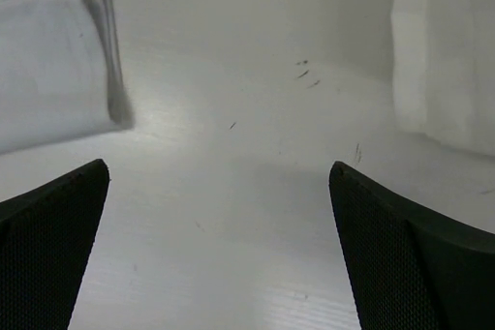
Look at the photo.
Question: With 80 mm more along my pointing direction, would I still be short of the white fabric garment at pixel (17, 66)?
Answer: Yes.

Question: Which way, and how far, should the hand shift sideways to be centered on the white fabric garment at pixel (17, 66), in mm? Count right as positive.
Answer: -203

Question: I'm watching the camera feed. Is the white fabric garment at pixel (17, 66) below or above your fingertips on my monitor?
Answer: Above.

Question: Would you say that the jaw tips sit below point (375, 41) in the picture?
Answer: Yes.

